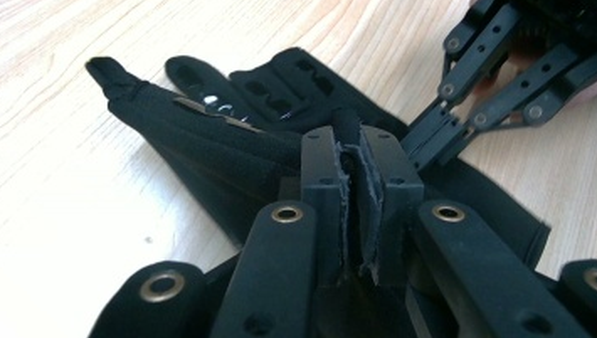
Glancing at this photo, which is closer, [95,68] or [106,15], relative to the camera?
[95,68]

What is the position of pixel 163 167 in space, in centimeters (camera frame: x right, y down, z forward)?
(-7.1, -0.1, 19.7)

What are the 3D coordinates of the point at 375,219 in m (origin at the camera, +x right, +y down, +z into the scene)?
(0.018, 0.012, 0.086)

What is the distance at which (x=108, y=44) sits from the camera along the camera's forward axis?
23.2 centimetres

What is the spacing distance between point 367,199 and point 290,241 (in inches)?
1.13

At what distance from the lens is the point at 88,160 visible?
0.643 feet

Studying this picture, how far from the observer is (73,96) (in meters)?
0.21

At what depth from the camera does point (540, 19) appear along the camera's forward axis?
153 mm

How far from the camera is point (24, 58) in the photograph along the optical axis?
0.22 meters

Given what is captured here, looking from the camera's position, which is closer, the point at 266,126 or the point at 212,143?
the point at 212,143

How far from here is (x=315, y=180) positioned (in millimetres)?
86

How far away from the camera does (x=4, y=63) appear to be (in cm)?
22.0

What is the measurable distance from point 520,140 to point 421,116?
8.9 centimetres

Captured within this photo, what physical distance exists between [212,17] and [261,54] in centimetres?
4.6

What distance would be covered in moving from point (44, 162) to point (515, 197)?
257 millimetres

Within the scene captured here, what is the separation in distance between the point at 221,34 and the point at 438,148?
6.24 inches

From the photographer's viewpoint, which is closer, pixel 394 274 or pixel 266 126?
pixel 394 274

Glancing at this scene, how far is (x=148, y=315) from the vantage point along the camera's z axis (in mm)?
55

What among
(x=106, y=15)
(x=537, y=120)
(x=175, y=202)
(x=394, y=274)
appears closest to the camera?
(x=394, y=274)

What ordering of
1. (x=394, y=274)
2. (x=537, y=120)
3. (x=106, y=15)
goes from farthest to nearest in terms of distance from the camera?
1. (x=106, y=15)
2. (x=537, y=120)
3. (x=394, y=274)

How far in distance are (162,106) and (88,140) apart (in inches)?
2.15

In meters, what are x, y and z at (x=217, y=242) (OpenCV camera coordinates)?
(-0.039, 0.036, 0.181)

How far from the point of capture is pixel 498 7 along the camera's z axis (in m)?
0.17
